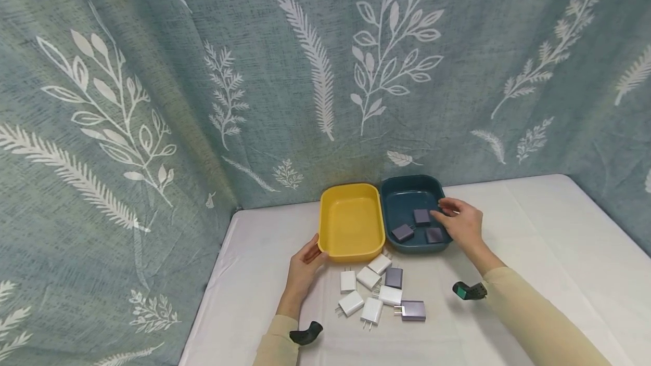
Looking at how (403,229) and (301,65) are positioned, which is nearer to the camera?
(301,65)

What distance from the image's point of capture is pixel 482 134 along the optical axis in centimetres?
58.5

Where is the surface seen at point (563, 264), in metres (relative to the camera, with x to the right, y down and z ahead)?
(0.518, 0.196, 0.531)

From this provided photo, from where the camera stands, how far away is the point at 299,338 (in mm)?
478

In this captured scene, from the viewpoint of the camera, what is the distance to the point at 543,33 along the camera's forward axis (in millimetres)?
416

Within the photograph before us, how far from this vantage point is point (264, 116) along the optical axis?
54.4cm

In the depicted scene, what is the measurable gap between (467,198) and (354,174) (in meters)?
0.34

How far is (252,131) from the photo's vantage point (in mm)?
578

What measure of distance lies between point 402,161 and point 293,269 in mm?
399

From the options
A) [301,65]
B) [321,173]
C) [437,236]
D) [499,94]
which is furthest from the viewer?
[321,173]

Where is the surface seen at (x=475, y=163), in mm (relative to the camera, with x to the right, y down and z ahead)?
(403, -59, 667)

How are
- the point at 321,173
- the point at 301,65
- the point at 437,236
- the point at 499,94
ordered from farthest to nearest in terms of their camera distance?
the point at 321,173 > the point at 437,236 > the point at 499,94 > the point at 301,65

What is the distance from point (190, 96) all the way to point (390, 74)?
0.41 metres

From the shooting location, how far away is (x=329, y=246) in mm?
666

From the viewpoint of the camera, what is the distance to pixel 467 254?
0.48 m

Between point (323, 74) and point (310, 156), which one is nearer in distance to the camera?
point (323, 74)

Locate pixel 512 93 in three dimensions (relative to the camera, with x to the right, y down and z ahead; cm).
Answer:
(37.9, -20.3, 50.0)

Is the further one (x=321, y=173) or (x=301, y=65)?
(x=321, y=173)

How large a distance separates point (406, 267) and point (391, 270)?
48 mm

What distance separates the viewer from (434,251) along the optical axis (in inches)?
24.55

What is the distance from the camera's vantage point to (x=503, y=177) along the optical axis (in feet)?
2.33

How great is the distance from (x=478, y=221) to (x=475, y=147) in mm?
232

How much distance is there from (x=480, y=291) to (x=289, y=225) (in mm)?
501
